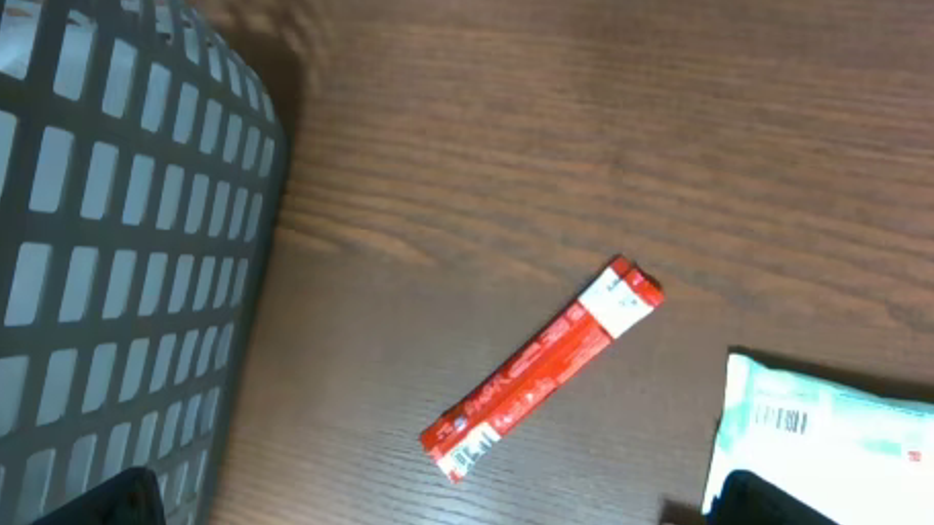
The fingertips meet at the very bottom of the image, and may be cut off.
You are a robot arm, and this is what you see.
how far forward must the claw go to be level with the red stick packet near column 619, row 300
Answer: 25.0 centimeters
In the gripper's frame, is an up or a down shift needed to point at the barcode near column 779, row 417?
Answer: down
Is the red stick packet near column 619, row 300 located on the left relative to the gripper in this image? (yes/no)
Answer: no
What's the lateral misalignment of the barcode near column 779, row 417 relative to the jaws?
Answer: right: 17.7 centimeters
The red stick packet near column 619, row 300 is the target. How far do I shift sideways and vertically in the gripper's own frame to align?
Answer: right: 10.4 centimeters / down: 10.3 centimeters
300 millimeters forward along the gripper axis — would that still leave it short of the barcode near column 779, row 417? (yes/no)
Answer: no
